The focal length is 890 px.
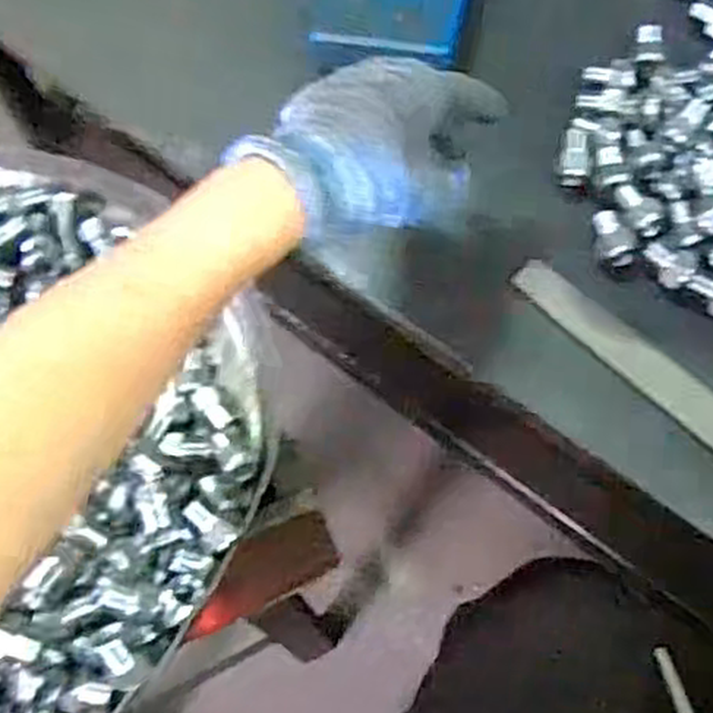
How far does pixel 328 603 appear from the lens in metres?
1.008

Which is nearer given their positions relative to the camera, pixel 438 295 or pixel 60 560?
pixel 60 560

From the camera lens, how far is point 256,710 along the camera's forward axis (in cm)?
98.0

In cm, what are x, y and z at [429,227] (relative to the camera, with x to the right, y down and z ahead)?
(4.3, -7.3, 51.5)

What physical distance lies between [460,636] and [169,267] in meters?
0.393

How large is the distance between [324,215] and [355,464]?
698 mm

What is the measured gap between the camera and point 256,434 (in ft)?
1.733

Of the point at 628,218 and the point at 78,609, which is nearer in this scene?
the point at 78,609

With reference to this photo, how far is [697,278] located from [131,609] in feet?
1.107

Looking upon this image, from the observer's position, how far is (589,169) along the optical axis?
0.513m

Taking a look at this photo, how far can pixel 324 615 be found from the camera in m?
1.006

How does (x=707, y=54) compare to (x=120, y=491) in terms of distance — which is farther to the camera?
(x=707, y=54)

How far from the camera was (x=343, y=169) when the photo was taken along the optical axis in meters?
0.375

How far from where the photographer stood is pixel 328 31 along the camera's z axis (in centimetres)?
55.9

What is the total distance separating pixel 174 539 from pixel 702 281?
12.28 inches

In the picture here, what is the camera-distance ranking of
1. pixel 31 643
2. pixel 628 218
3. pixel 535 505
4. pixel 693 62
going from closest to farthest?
1. pixel 31 643
2. pixel 628 218
3. pixel 693 62
4. pixel 535 505

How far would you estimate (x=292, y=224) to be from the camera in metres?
0.367

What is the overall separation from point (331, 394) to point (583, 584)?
47.6cm

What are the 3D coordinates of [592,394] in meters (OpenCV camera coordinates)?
(0.129, 0.021, 0.476)

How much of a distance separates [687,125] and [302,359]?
60.9cm

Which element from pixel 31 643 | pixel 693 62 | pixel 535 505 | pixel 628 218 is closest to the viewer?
pixel 31 643

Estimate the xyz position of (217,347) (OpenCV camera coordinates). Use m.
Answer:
(-0.083, -0.004, 0.559)

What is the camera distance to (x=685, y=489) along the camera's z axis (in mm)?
441
